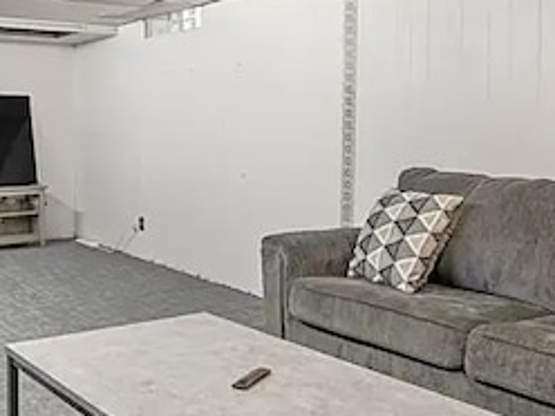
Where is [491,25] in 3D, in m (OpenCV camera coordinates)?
(1.03, -0.90, 3.86)

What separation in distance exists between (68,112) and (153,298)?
3416 mm

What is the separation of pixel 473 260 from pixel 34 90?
5.48 m

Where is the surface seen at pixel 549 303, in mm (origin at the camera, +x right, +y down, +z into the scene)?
(1023, 354, 3131)

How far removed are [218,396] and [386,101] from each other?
2.66 m

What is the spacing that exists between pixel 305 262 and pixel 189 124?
2.74 meters

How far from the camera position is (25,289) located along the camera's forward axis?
5260mm

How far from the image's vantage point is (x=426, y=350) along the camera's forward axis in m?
2.90

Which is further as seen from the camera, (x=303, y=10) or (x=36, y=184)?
(x=36, y=184)

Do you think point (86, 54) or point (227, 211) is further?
point (86, 54)

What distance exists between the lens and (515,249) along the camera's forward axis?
10.8 ft

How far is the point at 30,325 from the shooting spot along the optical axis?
4.34 metres

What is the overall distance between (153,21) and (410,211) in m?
3.71

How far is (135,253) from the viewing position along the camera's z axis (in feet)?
22.1

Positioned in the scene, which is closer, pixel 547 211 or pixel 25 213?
pixel 547 211

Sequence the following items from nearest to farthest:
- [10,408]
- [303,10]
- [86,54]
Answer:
[10,408] → [303,10] → [86,54]

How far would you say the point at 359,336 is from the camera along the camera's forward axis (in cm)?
317

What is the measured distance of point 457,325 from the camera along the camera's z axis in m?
2.85

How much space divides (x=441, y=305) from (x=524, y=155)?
1.10 meters

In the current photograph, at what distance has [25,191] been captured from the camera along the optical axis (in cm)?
709

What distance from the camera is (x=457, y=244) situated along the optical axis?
348cm

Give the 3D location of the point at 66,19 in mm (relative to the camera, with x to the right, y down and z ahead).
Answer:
(-1791, -1599, 6188)

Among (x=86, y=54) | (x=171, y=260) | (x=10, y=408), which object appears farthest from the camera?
(x=86, y=54)
